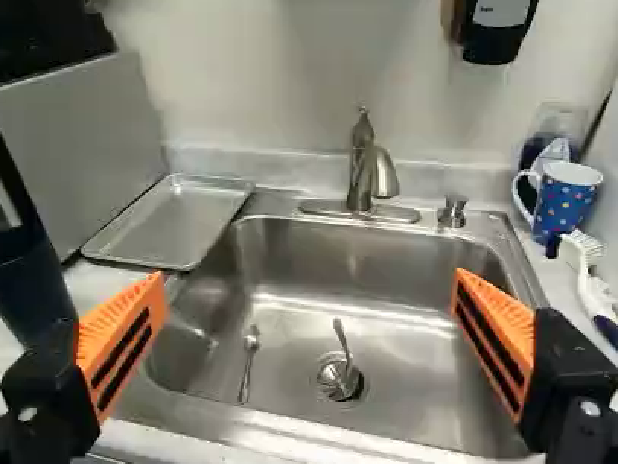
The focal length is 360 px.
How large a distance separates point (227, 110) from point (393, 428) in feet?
2.373

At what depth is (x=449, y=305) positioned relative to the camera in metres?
0.785

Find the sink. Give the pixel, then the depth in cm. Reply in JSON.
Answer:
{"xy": [285, 327], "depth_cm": 80.9}

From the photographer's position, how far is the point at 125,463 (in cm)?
44.6

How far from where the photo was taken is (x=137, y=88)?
0.740 meters

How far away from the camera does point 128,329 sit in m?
0.149

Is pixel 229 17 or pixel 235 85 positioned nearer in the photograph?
pixel 229 17

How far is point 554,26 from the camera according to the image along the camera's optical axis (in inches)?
23.95

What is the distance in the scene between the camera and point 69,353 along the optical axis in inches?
4.72

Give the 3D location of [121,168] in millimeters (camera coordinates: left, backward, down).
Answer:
(386, -732, -132)

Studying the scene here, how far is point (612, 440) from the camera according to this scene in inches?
4.17

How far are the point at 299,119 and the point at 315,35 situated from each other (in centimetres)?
18.1

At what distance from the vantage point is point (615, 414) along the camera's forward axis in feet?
0.366

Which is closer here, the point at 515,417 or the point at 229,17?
the point at 515,417

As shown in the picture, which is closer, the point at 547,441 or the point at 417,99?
the point at 547,441

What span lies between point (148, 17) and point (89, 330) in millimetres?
825

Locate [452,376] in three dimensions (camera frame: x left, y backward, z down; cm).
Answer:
(-26.9, -70.7, 26.8)

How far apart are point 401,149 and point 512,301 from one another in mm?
698

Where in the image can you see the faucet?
(361, 163)
